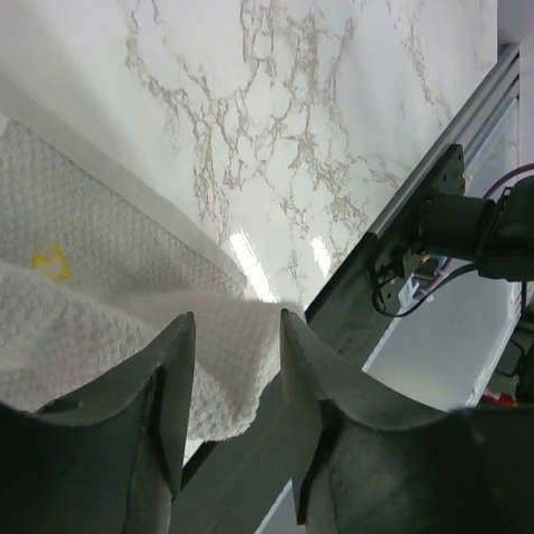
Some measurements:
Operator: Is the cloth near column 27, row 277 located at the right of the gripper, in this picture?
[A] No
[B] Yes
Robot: [A] No
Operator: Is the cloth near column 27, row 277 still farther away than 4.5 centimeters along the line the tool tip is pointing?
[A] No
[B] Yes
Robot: [A] No
